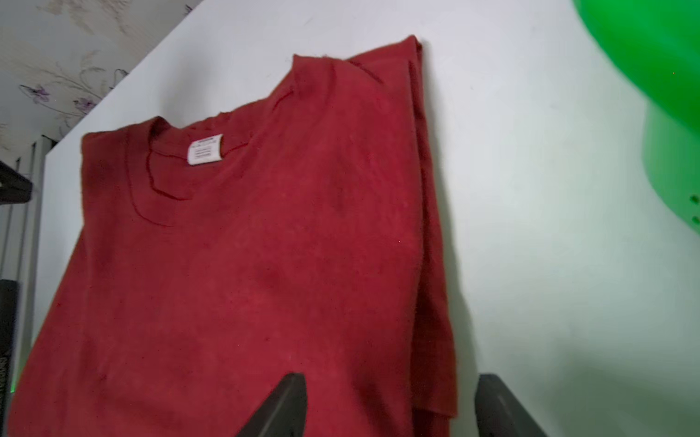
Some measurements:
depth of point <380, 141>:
0.160 m
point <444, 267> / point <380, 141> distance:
0.068 m
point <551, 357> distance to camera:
0.105 m
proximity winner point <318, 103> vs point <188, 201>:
point <318, 103>
